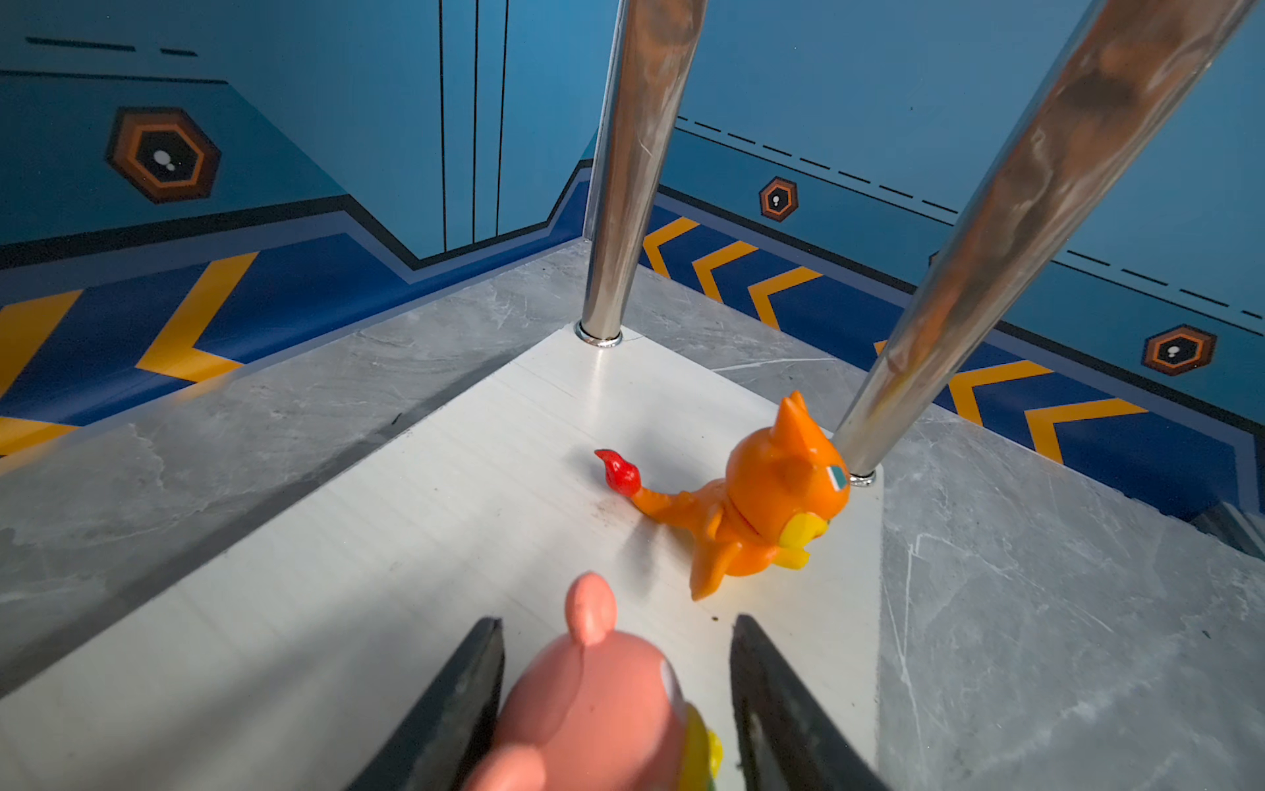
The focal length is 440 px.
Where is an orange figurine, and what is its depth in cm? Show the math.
Position in the image: (753, 517)
Edge pixels: (659, 521), (843, 464)
Apparent span = sqrt((843 - 659)^2 + (521 - 464)^2) = 193 px
Real span: about 7.2 cm
Distance = focal length * real span / apparent span = 440 * 7.2 / 193 = 16.4 cm
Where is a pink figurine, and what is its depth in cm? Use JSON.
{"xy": [599, 726], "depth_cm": 7.0}
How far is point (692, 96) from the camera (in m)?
0.534
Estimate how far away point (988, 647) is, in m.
0.252
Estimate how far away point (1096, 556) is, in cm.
33.3
